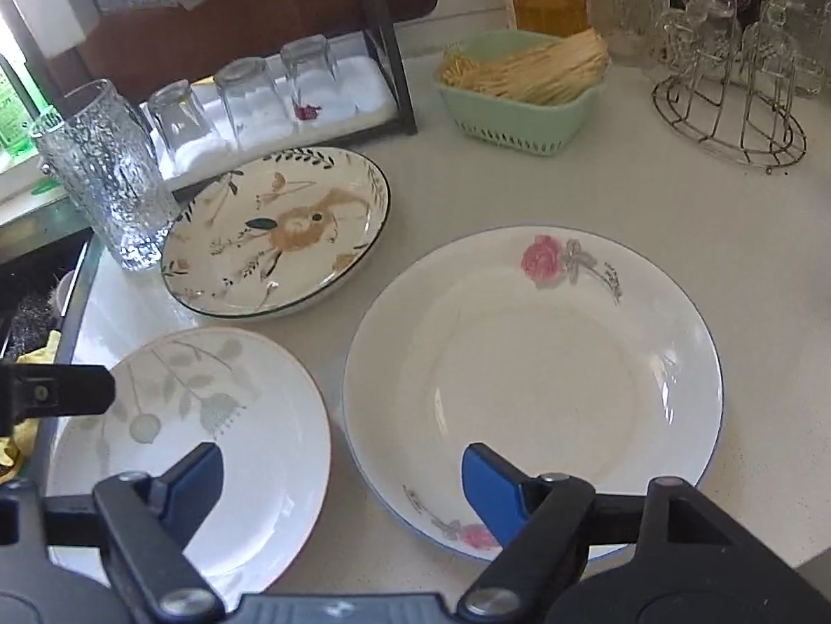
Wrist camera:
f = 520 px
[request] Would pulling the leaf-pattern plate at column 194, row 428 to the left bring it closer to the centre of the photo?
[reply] no
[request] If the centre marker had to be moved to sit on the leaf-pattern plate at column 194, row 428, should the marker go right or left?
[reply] left
